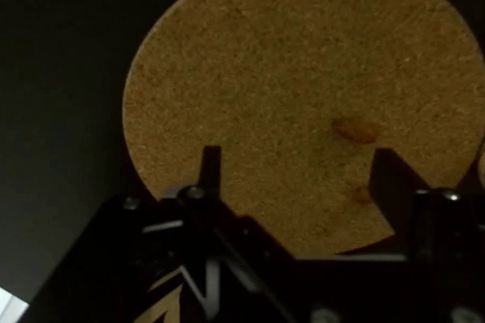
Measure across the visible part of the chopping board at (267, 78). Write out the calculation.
Physical size ≈ 17.0 cm
Endpoints: (150, 30), (471, 163)
Size in pixels = √((471 − 150)² + (163 − 30)²) = 347 px
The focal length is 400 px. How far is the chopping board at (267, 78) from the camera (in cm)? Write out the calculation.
Distance from the camera = focal length × physical size / size in pixels = 400 × 17.0 / 347 = 19.6 cm
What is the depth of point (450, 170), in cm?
20.4
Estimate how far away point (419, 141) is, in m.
0.196
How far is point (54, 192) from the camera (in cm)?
24.9
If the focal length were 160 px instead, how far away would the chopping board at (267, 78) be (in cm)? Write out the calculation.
Distance from the camera = focal length × physical size / size in pixels = 160 × 17.0 / 347 = 7.8 cm
